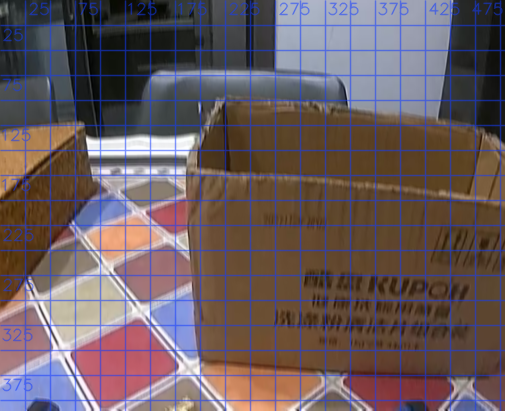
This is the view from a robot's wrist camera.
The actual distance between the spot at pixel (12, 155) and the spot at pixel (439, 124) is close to seventeen inches.
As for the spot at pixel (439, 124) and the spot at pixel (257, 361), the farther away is the spot at pixel (439, 124).
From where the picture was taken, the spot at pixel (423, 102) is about fifty-three inches away.
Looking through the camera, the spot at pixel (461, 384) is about ten inches away.
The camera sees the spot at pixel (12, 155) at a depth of sixteen inches.
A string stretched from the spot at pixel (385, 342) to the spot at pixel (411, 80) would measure fifty-one inches.
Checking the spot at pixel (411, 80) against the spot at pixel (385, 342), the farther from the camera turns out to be the spot at pixel (411, 80).
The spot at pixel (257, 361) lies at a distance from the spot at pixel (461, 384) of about six inches.
